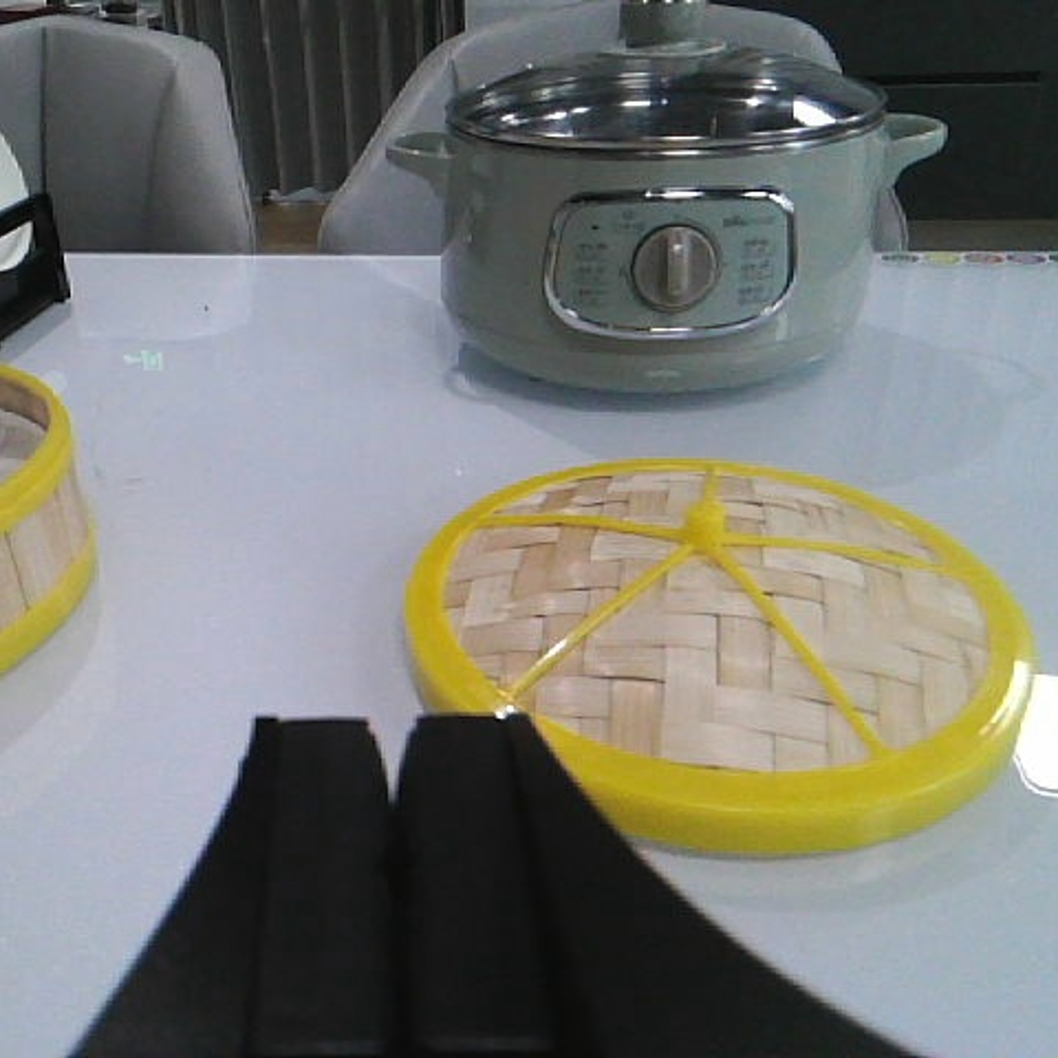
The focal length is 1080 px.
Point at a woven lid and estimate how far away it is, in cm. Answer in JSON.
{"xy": [763, 660], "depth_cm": 35.1}
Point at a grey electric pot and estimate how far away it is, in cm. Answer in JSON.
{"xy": [660, 208], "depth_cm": 52.3}
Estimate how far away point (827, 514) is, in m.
0.43
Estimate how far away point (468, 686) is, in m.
0.36
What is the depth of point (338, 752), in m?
0.11
